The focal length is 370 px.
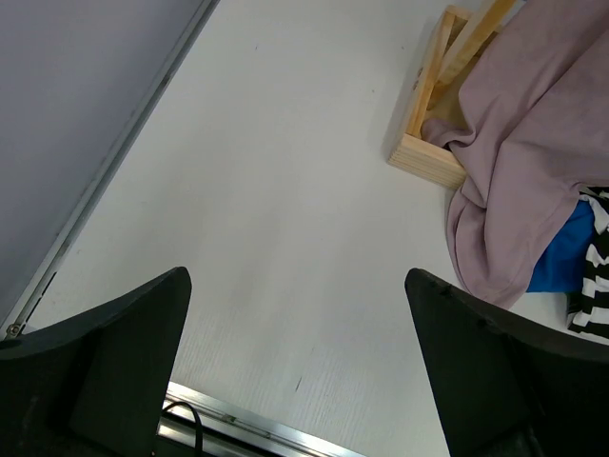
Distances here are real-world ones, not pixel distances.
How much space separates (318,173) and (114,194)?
0.240m

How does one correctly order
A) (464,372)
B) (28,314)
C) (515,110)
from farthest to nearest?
(515,110) > (28,314) > (464,372)

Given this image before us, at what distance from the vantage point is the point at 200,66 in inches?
19.16

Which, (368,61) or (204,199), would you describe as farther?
(368,61)

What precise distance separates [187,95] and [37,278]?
0.274m

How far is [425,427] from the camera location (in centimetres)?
39.1

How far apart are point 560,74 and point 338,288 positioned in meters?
0.337

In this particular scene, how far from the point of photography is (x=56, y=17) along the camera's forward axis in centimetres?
32.4

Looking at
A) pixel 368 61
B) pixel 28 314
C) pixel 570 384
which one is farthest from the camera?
pixel 368 61

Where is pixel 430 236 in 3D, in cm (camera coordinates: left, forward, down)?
(-15.3, 45.4, 0.6)

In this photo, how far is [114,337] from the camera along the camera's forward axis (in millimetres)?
90

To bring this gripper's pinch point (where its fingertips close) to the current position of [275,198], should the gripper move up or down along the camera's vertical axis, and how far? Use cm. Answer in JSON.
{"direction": "up", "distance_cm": 5.9}

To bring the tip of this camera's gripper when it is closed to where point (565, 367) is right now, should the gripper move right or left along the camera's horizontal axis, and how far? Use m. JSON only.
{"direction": "right", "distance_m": 0.046}

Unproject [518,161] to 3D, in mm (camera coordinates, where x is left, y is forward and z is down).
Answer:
(-235, 408, -78)

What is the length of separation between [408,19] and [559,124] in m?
0.293

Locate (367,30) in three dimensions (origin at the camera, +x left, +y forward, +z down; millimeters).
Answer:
(-90, 536, -292)

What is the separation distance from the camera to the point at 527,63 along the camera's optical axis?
40.6 centimetres

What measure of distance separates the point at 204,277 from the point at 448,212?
1.002 feet

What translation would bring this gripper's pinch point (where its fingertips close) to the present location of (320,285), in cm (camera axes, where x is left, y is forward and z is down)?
(-1.8, 27.2, 4.1)

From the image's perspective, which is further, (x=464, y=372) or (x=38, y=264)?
(x=38, y=264)

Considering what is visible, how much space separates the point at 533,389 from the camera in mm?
71

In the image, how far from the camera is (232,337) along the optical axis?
1.295ft

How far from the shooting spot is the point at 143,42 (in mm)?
455

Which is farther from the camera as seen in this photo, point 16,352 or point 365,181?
point 365,181

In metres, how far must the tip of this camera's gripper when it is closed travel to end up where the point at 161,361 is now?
0.058

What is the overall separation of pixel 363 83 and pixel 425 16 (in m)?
0.167

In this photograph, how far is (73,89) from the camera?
0.377 meters
